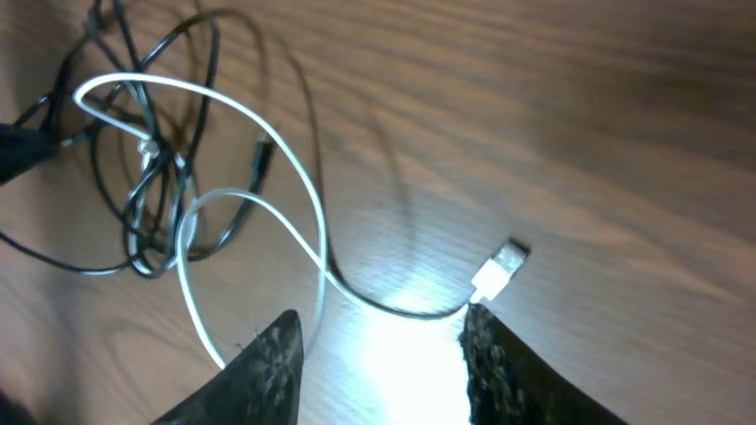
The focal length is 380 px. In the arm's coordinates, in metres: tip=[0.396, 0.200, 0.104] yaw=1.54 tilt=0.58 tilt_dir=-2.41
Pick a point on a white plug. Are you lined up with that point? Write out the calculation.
White plug: pixel (491, 278)
Where the gripper would land: (464, 275)
Error right in the image ≈ 0.014 m
Error up in the image ≈ 0.000 m
Image right, in the arm's axes = (cos(yaw), sin(yaw)) = (cos(1.54), sin(1.54)) = (0.031, 1.000)
Image up, in the arm's axes = (-sin(yaw), cos(yaw)) = (-1.000, 0.031)
Move = error right · image right + error up · image up = 0.014 · (0.031, 1.000) + 0.000 · (-1.000, 0.031) = (0.000, 0.014) m
Target = tip + move = (0.396, 0.200) + (0.000, 0.014) = (0.396, 0.214) m
Length of the move = √(0.000² + 0.014²) = 0.014 m
Lined up (within 0.02 m)? 0.014 < 0.02, so yes
